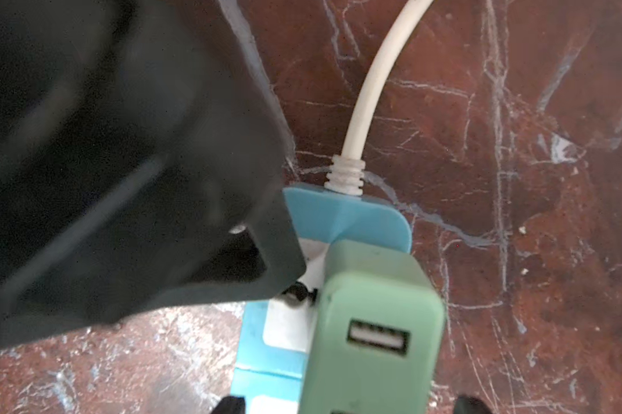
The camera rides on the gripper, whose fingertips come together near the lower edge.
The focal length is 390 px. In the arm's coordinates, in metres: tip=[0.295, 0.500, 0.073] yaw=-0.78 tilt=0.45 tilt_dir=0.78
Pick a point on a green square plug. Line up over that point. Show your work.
Green square plug: pixel (370, 364)
Spot straight below the gripper: (350, 413)
Error right in the image: about 0.004 m
Error up in the image: about 0.018 m
Image right, in the arm's axes = (cos(yaw), sin(yaw)) = (cos(-0.78), sin(-0.78)) = (0.711, -0.703)
Image up, in the arm's axes = (-sin(yaw), cos(yaw)) = (0.703, 0.711)
Move = error right * image right + error up * image up = 0.004 * (0.711, -0.703) + 0.018 * (0.703, 0.711) = (0.015, 0.010) m
Target = tip + move = (0.295, 0.500) + (0.015, 0.010) = (0.310, 0.510) m
Distance to move = sqrt(0.015^2 + 0.010^2) = 0.018 m
Lined up already (within 0.02 m)? 0.018 < 0.02, so yes
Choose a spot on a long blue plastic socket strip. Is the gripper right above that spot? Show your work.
Long blue plastic socket strip: pixel (346, 218)
Spot straight below the gripper: (350, 413)
Error right in the image: about -0.001 m
Error up in the image: about 0.041 m
Image right, in the arm's axes = (cos(yaw), sin(yaw)) = (cos(-0.78), sin(-0.78)) = (0.711, -0.703)
Image up, in the arm's axes = (-sin(yaw), cos(yaw)) = (0.703, 0.711)
Move = error right * image right + error up * image up = -0.001 * (0.711, -0.703) + 0.041 * (0.703, 0.711) = (0.028, 0.030) m
Target = tip + move = (0.295, 0.500) + (0.028, 0.030) = (0.323, 0.530) m
Distance to move = sqrt(0.028^2 + 0.030^2) = 0.041 m
Lined up (within 0.02 m)? 0.041 >= 0.02, so no
